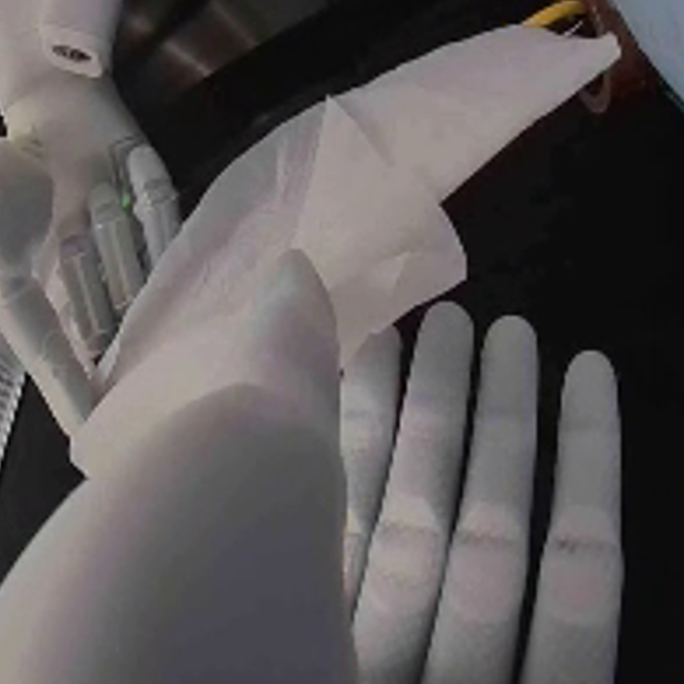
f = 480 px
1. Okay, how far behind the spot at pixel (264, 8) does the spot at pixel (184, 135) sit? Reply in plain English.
From the viewpoint, the spot at pixel (184, 135) is farther than the spot at pixel (264, 8) by approximately 156 mm.
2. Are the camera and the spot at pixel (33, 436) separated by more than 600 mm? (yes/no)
yes
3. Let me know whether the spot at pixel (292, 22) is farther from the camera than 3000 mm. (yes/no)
no
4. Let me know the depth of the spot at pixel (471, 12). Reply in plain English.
Seen from the camera, the spot at pixel (471, 12) lies at a depth of 963 mm.
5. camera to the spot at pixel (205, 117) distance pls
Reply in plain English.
The spot at pixel (205, 117) lies at roughly 1159 mm from the camera.
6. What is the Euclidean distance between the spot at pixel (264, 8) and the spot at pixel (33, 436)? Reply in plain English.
The straight-line distance between the spot at pixel (264, 8) and the spot at pixel (33, 436) is 1059 mm.
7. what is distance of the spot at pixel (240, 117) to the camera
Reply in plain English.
In this image, the depth of the spot at pixel (240, 117) is roughly 1158 mm.
